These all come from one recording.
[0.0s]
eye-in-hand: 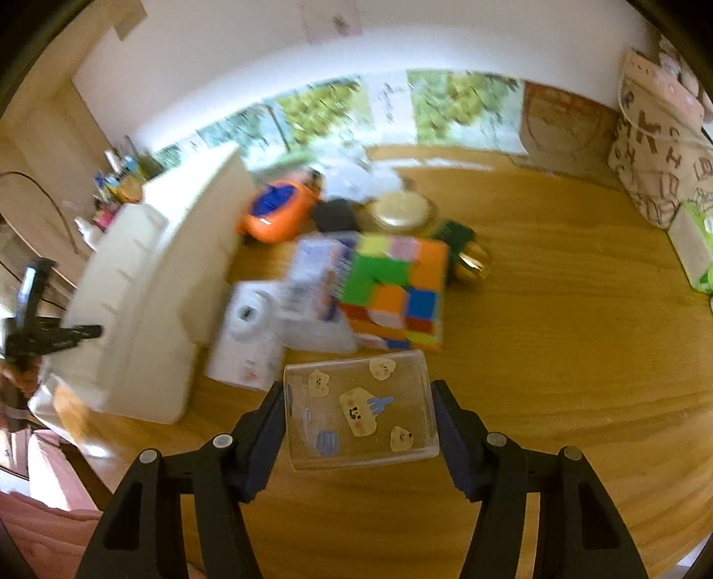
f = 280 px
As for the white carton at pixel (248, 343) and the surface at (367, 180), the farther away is the surface at (367, 180).
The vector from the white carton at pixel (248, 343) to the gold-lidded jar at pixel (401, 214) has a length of 17.0 cm.
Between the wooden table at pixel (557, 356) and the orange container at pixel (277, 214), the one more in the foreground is the wooden table.
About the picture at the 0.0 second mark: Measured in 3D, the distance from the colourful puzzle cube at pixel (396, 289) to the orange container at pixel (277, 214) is 16.1 cm.
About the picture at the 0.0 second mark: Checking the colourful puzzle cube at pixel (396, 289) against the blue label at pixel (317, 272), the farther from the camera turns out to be the blue label.
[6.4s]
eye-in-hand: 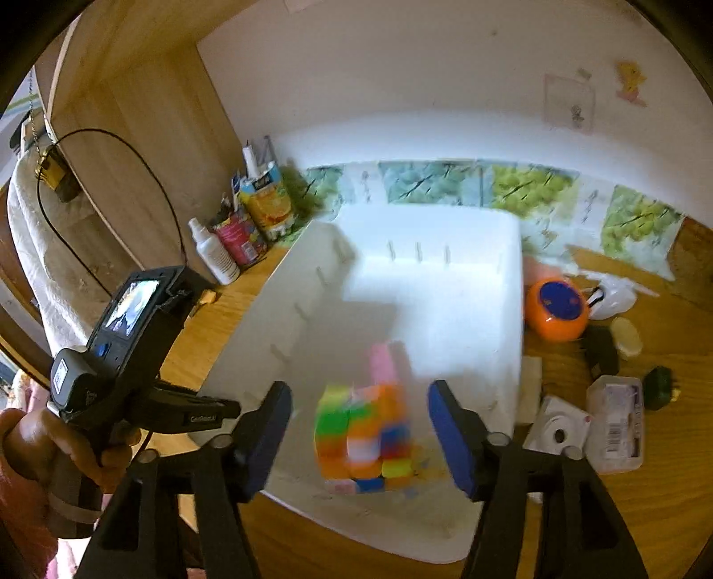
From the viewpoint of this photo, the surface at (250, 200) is 41.9 cm away.
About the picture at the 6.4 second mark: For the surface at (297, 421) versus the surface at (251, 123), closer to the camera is the surface at (297, 421).
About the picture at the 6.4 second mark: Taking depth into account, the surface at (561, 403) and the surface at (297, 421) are 25.8 cm apart.
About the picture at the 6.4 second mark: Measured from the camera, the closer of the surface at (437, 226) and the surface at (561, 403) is the surface at (561, 403).
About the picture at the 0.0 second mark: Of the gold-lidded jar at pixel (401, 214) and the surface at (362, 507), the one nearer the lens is the surface at (362, 507).
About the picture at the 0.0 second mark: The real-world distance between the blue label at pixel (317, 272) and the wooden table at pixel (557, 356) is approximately 18.7 cm.
